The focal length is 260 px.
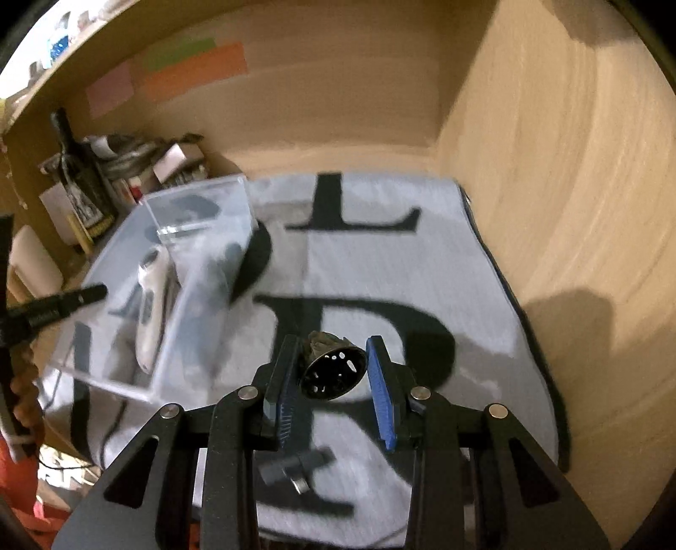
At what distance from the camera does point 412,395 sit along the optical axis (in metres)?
0.074

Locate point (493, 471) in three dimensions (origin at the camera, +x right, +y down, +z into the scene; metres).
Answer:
(0.042, 0.049, 0.043)

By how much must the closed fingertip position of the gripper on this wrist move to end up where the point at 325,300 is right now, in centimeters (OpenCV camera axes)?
(-0.6, -1.7, 11.6)

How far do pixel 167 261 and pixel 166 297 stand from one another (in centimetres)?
4.6

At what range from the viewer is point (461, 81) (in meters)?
0.245

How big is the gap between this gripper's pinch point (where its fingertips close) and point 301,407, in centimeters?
7.9

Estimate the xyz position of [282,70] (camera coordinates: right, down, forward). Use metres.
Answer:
(-0.080, -0.338, 0.315)

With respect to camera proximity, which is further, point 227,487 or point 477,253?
point 477,253

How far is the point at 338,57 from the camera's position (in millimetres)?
297

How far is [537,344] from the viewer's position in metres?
0.169

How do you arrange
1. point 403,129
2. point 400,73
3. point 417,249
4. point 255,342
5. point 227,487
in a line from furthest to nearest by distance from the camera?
point 403,129 → point 400,73 → point 417,249 → point 255,342 → point 227,487

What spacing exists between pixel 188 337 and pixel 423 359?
0.595 ft

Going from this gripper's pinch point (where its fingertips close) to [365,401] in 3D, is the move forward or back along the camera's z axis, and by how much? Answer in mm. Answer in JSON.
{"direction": "forward", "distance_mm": 47}

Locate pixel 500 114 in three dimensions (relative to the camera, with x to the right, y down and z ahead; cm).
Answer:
(17.7, -17.3, 18.7)

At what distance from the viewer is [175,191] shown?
28.2cm

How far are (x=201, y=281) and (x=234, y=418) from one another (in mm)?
154

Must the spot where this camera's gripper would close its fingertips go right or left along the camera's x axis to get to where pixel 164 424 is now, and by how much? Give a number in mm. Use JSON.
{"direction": "left", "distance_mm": 49}

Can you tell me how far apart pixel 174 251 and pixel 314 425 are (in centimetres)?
29.2

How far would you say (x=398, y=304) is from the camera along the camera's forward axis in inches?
9.22

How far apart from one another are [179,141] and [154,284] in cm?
28.1

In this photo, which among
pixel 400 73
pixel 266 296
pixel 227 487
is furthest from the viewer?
pixel 400 73

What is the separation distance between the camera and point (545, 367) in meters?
0.154

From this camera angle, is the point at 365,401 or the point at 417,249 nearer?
the point at 365,401

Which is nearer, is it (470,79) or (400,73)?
(470,79)

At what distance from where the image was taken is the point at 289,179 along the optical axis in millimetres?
409

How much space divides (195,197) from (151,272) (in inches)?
4.53

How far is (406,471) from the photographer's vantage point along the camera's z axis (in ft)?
0.444
